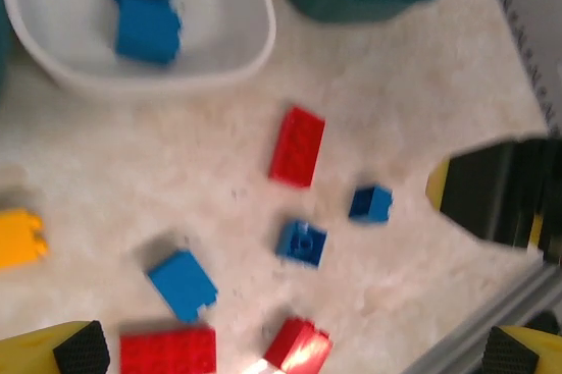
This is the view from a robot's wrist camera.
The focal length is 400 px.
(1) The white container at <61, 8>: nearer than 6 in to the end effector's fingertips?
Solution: No.
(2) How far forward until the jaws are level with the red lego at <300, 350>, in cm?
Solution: The red lego at <300, 350> is 15 cm ahead.
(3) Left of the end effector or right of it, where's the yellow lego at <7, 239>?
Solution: Left for the yellow lego at <7, 239>.
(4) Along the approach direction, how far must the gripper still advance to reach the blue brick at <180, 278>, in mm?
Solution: Approx. 148 mm.
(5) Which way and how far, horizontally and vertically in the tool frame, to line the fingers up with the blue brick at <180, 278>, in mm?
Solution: You'd move 77 mm left and 95 mm down.
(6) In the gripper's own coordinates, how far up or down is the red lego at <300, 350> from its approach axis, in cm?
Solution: Shift 16 cm down.
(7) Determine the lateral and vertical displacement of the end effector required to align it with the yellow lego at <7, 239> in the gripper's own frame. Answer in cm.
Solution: Shift 17 cm left and 5 cm down.
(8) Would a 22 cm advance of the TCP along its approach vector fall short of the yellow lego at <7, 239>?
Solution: No.
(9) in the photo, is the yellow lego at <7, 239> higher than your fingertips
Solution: Yes.
